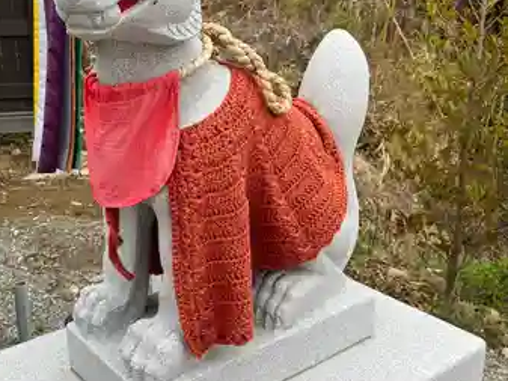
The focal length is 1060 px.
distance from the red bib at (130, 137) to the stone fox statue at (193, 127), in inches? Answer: 2.7 in
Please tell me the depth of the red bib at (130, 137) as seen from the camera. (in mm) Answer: 1118 mm
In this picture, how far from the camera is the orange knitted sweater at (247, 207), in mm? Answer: 1166 mm
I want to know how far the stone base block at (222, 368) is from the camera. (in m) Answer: 1.193 m
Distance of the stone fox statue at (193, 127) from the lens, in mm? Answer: 1117 mm
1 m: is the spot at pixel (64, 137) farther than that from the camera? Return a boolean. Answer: true
